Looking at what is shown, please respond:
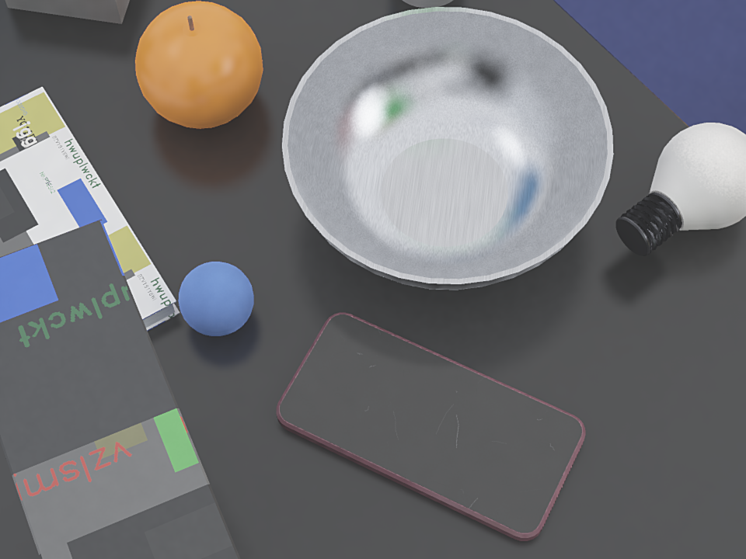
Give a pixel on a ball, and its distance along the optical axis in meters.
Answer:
[216, 299], 0.747 meters

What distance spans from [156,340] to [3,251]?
9.9 centimetres

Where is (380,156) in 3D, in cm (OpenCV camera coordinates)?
(0.4, -7.0, 82.5)

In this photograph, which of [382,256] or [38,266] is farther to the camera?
[382,256]

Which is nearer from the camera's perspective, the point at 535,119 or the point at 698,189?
the point at 698,189

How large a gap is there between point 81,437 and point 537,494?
0.915 ft

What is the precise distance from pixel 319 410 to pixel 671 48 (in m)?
1.284

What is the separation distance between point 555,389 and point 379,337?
0.097 meters

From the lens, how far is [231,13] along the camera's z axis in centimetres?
81.1

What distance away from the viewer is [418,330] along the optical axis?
0.778 m

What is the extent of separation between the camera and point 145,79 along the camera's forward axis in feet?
2.631

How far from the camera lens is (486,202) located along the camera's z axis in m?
0.811

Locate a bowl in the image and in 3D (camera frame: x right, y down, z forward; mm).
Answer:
(447, 147), at (43, -76, 828)

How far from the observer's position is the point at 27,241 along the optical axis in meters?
0.791

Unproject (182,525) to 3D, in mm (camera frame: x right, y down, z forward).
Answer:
(-67, 87, 510)

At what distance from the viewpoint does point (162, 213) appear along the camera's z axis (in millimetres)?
816

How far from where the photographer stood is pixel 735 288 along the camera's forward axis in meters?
0.787

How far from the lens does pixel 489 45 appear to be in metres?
0.816

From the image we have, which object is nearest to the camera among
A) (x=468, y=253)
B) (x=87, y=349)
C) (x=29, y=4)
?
(x=87, y=349)
